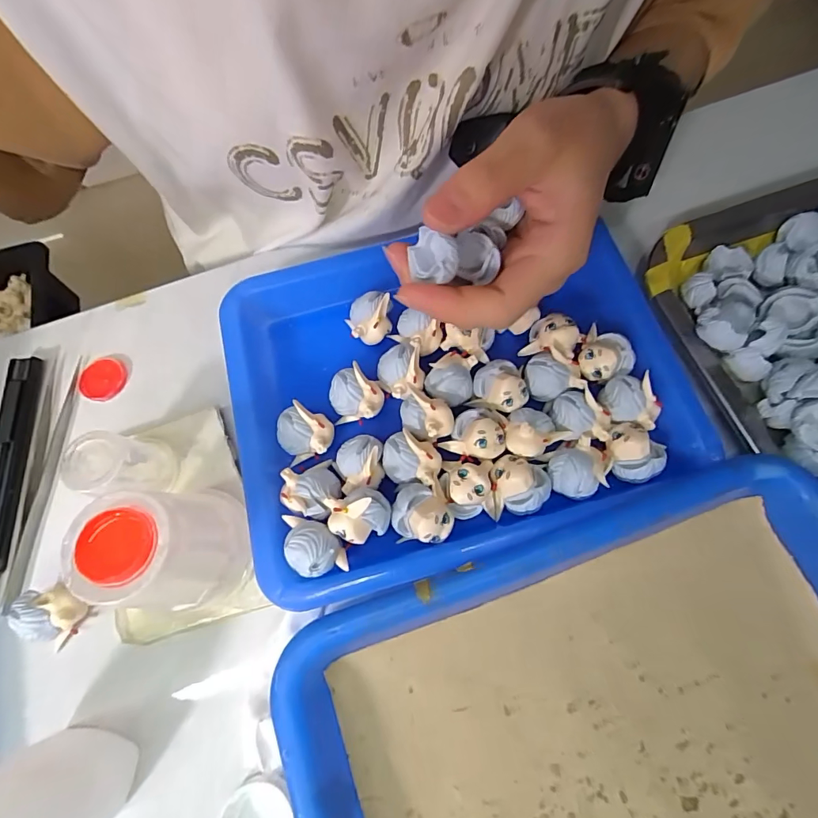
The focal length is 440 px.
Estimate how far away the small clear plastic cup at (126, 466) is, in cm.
21.1
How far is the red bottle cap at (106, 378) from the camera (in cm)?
25.6
